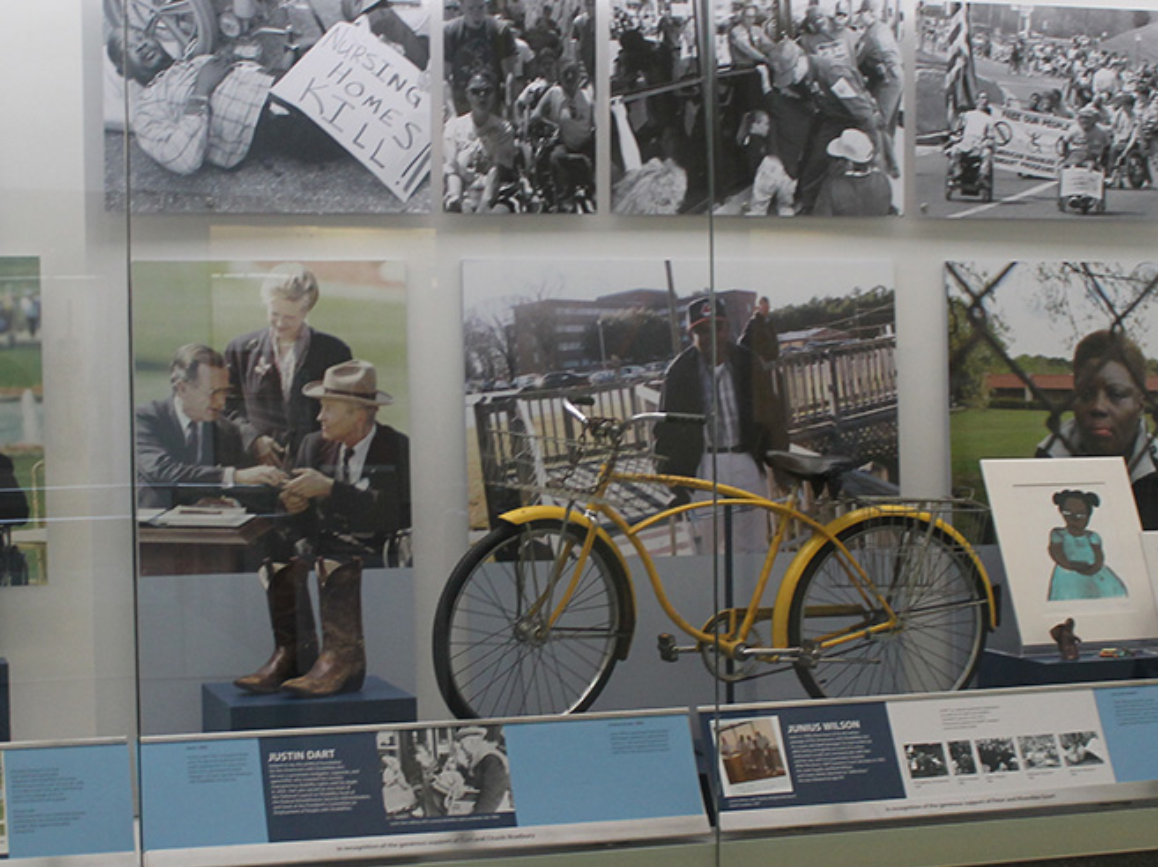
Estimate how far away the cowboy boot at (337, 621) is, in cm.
375.4
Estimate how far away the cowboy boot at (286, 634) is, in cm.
370.9
